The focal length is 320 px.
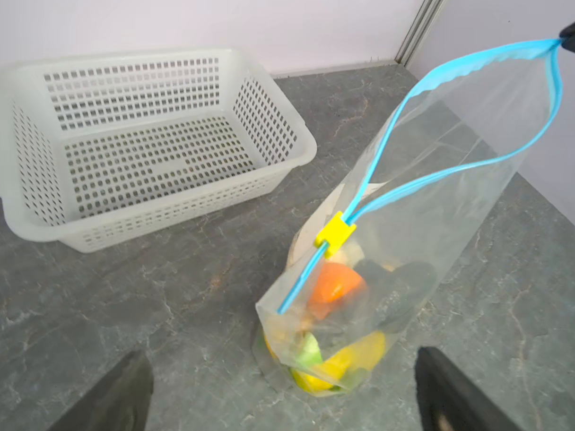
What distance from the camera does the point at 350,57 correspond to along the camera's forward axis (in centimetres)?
81.0

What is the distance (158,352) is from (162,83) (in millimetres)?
366

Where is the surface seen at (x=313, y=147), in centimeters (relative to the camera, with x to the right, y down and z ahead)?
(3.5, -8.8, 42.9)

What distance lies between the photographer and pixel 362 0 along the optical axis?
0.693 meters

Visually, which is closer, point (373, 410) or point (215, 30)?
point (373, 410)

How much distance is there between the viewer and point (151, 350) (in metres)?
0.350

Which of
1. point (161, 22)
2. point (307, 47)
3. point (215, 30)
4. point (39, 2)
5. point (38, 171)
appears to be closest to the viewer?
point (38, 171)

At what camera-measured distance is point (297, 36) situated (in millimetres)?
676

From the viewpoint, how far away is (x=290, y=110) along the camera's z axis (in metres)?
0.459

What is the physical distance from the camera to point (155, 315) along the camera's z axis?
368 mm

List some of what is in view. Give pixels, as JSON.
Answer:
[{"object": "yellow slider", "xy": [334, 235]}]

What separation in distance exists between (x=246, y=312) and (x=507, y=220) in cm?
51.5

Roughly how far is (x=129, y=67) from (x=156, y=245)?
0.828ft

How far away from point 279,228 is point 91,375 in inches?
10.66

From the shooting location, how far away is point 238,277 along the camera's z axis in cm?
41.8

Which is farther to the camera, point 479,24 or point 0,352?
point 479,24

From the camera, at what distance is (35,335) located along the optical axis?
0.330m

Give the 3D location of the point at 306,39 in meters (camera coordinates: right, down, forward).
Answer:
(0.043, -0.374, 0.698)
